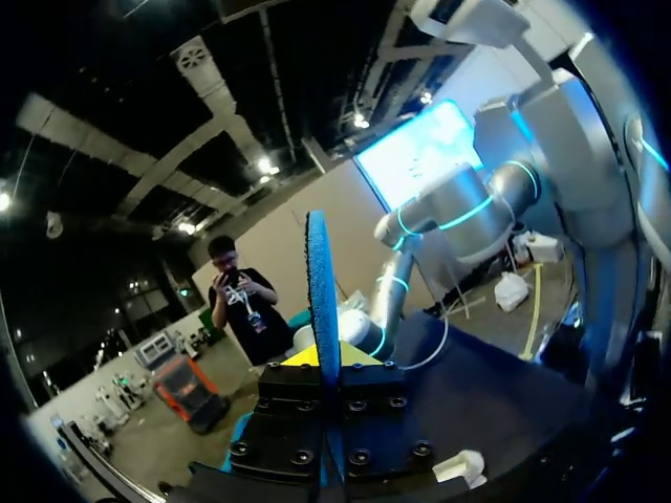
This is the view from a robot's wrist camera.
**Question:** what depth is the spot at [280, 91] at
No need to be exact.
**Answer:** I'd estimate 3.4 m.

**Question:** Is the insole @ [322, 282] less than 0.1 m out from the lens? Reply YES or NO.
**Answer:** YES

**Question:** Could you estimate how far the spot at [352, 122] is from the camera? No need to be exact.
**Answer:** Around 5.5 m.

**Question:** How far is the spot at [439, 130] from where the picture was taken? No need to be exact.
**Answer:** It's 1.5 m away.

